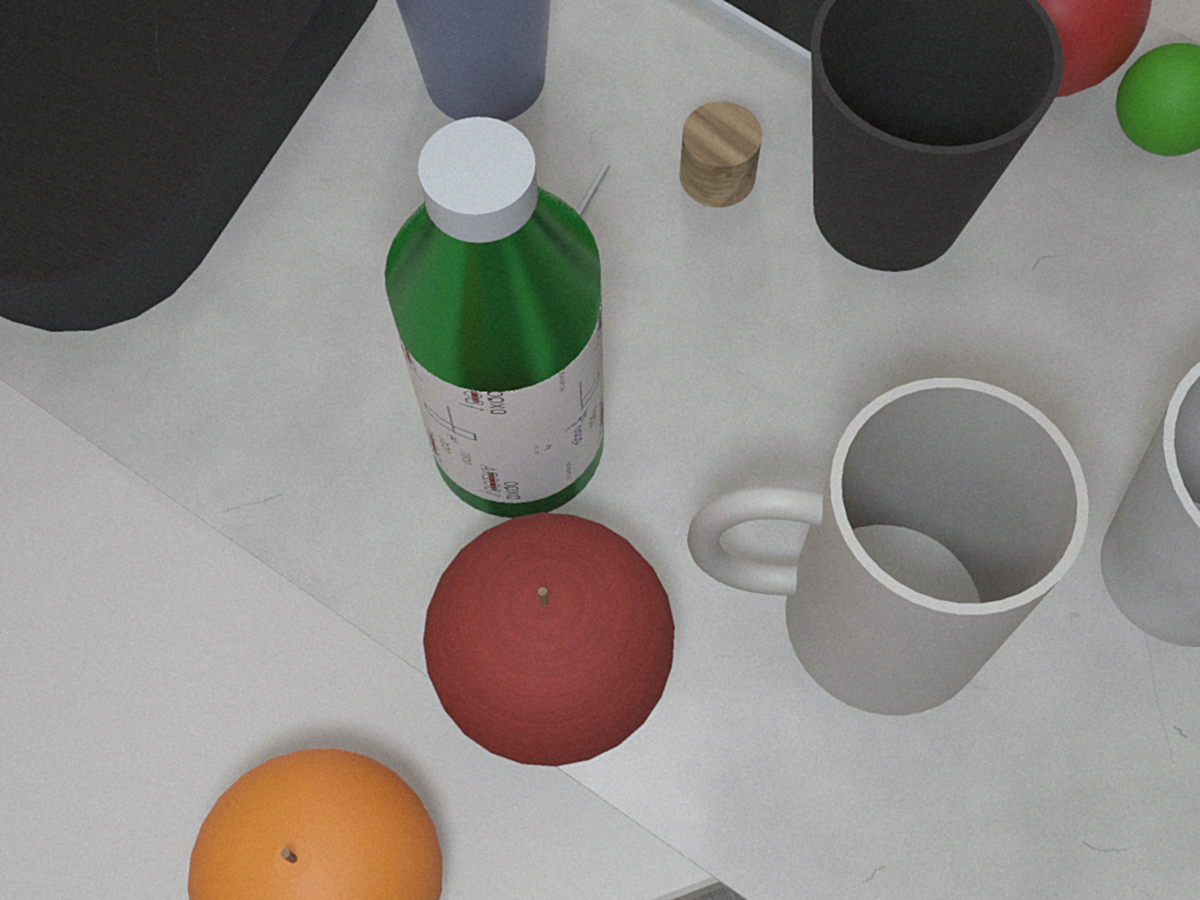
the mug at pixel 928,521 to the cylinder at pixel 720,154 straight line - 15.9 centimeters
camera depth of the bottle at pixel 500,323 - 38.6 centimeters
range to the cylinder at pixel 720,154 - 53.1 centimeters
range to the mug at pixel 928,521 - 48.2 centimeters
